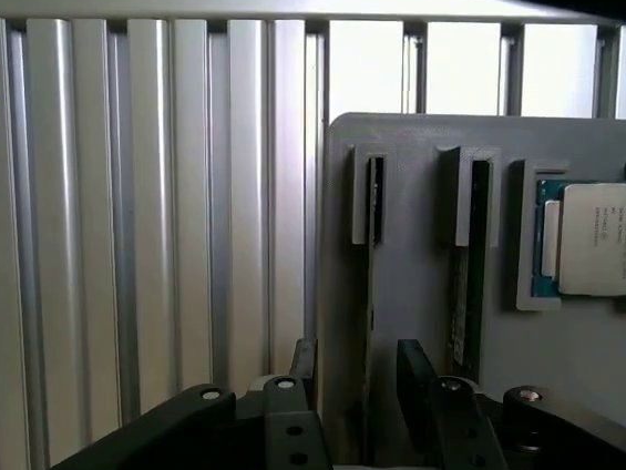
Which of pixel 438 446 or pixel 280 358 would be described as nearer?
pixel 438 446

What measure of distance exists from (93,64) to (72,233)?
0.070 m

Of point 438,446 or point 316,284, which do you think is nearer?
point 438,446

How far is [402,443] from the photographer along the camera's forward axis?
180 mm

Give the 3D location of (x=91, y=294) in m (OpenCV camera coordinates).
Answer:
(-0.094, 0.025, 0.186)

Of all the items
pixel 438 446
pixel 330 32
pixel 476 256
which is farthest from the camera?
pixel 330 32

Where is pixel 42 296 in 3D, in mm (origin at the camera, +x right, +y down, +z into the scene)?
(-115, 26, 186)

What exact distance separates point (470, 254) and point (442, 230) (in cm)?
1.7

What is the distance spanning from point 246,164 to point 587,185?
0.132 m

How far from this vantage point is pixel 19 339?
7.39 inches

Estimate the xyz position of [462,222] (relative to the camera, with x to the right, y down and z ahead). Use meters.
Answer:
(0.052, -0.004, 0.151)

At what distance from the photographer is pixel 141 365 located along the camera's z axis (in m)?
0.188

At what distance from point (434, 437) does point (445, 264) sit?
9.7 cm

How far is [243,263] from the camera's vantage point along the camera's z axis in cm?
18.5

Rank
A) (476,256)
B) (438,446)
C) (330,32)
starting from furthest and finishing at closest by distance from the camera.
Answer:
(330,32), (476,256), (438,446)

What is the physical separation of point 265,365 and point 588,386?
0.137 m

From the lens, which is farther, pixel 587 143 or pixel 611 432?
pixel 587 143

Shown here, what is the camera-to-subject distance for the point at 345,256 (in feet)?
0.588

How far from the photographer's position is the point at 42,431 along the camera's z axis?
0.192 meters

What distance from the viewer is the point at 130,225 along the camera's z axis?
18.6 cm

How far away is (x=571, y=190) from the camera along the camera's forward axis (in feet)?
0.520

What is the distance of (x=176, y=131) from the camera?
18.1 centimetres

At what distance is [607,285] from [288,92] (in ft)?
0.478
